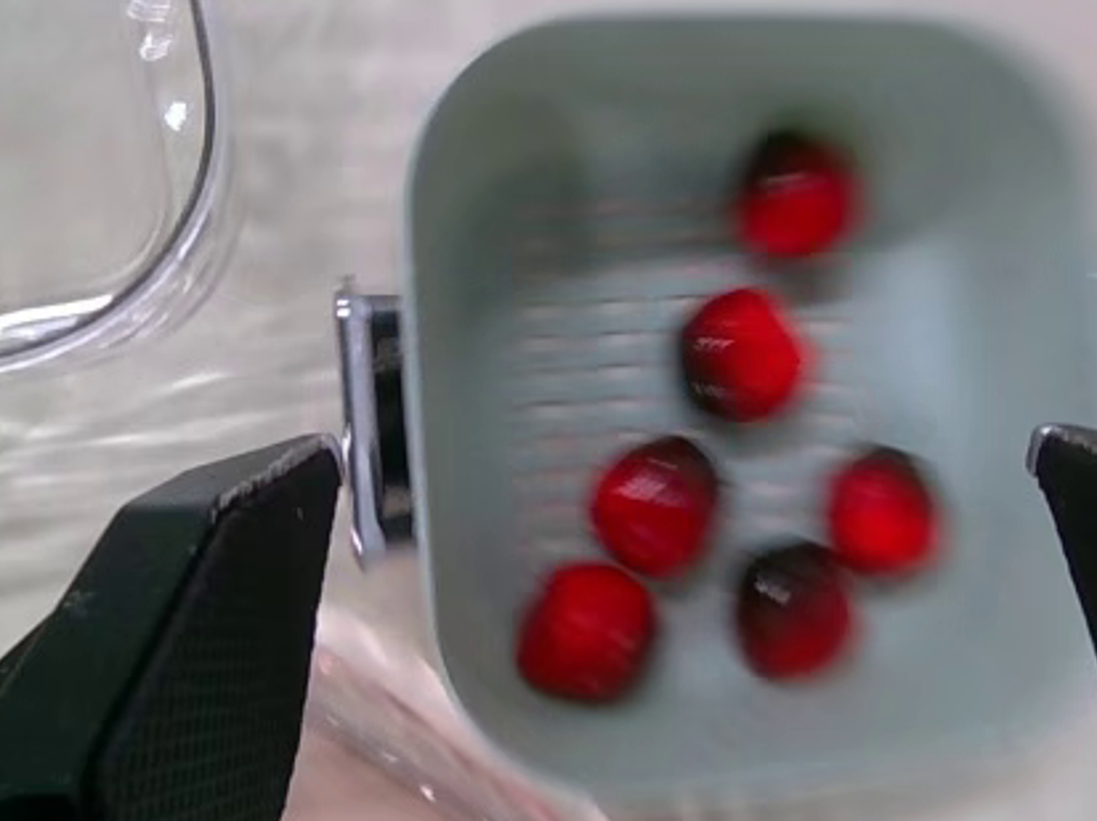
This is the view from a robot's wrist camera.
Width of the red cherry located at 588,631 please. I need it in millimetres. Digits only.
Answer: 27
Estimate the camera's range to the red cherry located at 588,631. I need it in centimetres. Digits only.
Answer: 21.7
